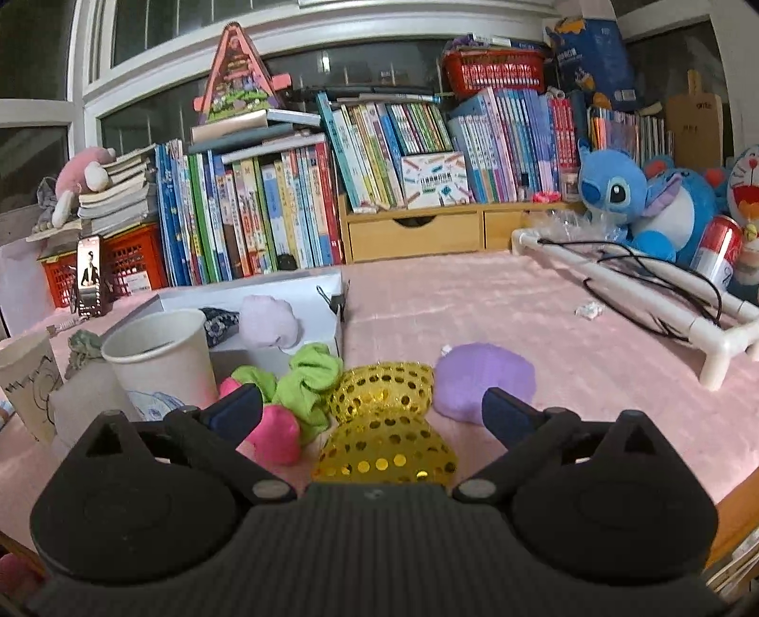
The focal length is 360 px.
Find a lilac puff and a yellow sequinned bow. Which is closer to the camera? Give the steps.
Lilac puff: at (268, 321), depth ≈ 32.5 cm
Yellow sequinned bow: at (387, 427), depth ≈ 17.7 cm
Comparison: 17.7 < 32.5
Closer to the camera: yellow sequinned bow
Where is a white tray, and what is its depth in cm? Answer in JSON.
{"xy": [294, 290], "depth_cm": 49.1}
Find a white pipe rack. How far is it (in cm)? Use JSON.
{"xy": [664, 304], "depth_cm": 25.0}
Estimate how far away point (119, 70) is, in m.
0.620
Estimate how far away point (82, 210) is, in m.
0.533
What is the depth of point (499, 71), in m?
0.564
